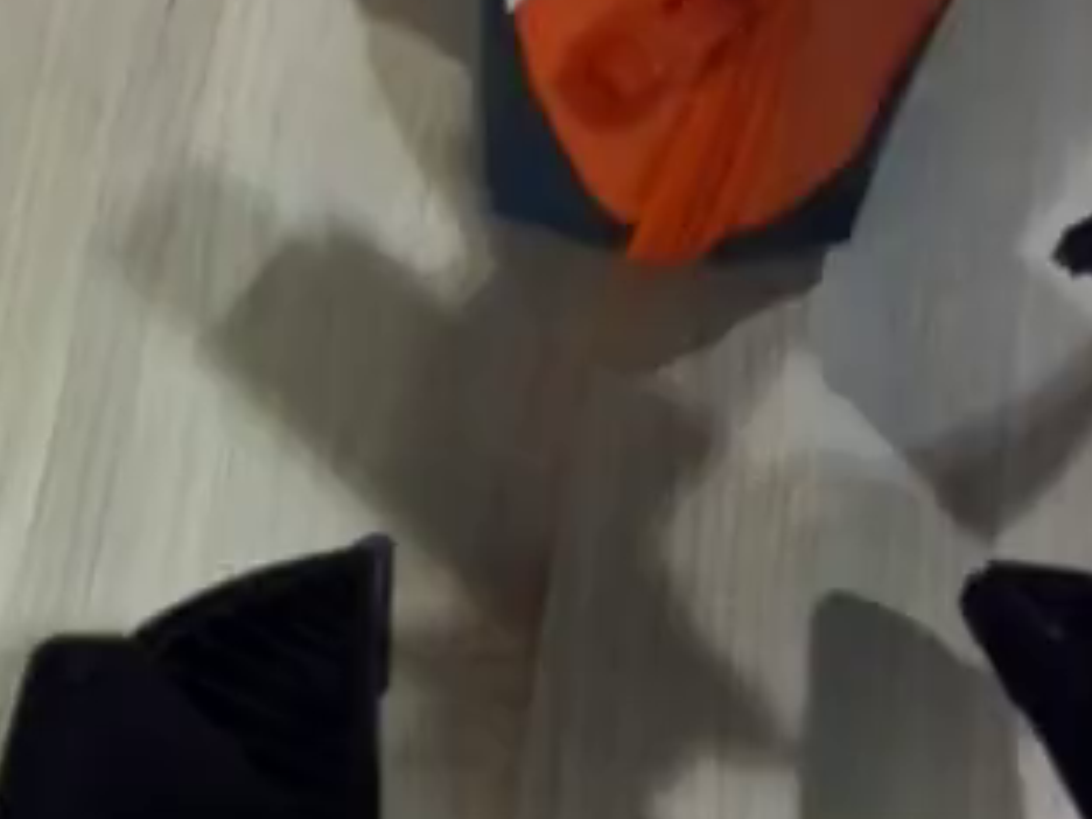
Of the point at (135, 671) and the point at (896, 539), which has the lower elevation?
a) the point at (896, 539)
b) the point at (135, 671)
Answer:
a
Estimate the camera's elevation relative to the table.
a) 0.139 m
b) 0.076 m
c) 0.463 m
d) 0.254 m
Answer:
d
